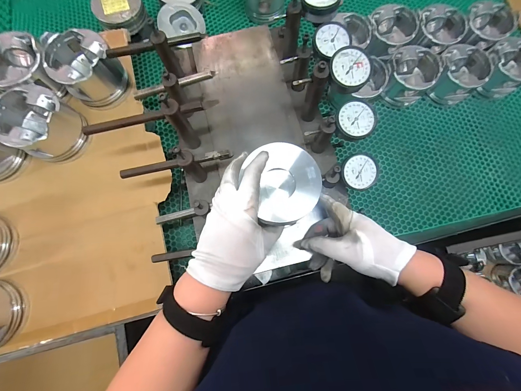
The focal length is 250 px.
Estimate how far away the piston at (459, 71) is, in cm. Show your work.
Edges: (469, 44), (446, 106)
Actual span: about 14.4 cm
Apparent span = sqrt((469 - 446)^2 + (106 - 44)^2) = 66 px
Distance = focal length * actual span / apparent span = 250 * 14.4 / 66 = 54.5 cm
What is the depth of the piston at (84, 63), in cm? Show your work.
Edges: (56, 33), (110, 106)
Actual span: about 15.8 cm
Apparent span = sqrt((110 - 56)^2 + (106 - 33)^2) = 91 px
Distance = focal length * actual span / apparent span = 250 * 15.8 / 91 = 43.4 cm
